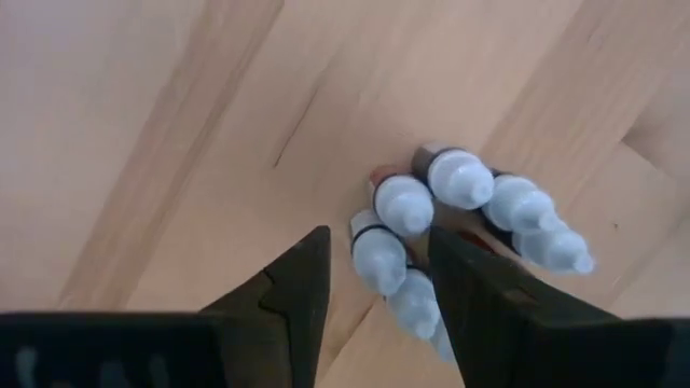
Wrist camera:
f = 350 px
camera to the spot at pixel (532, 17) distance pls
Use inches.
5.0

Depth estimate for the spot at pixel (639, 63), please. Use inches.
5.2

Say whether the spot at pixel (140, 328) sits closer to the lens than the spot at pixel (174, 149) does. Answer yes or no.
yes

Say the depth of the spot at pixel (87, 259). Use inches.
5.6

